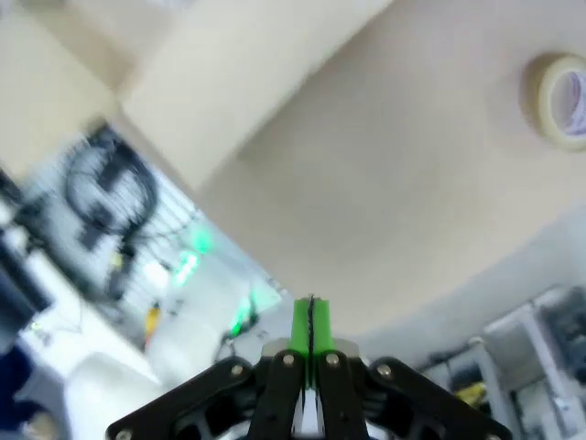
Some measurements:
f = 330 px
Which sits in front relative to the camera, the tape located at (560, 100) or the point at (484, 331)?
Looks like the tape located at (560, 100).

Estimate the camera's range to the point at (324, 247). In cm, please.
It's roughly 44.2 cm from the lens.

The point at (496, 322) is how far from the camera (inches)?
That's 62.1 in.

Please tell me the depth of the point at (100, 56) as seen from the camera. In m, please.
Roughly 0.287 m from the viewpoint.

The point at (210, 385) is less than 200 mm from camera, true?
yes

